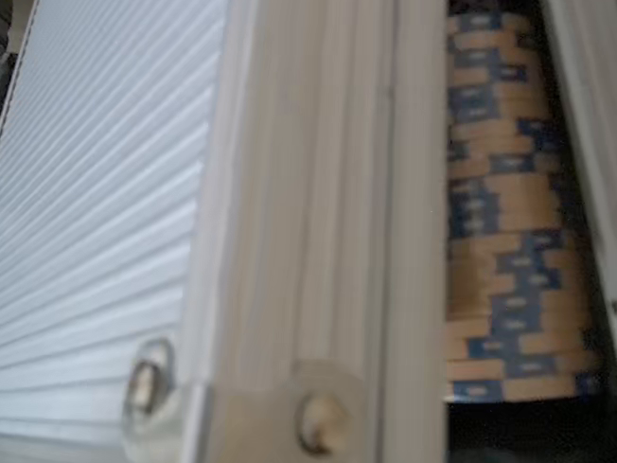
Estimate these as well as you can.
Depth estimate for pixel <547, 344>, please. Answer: 4.8 in.
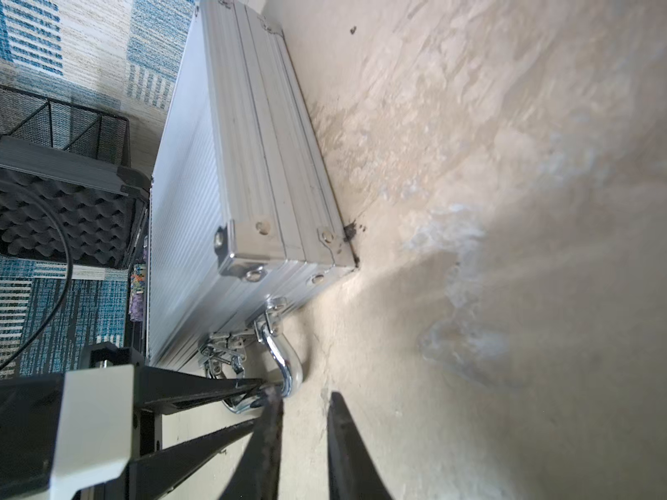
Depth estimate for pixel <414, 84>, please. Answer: 5.0 in.
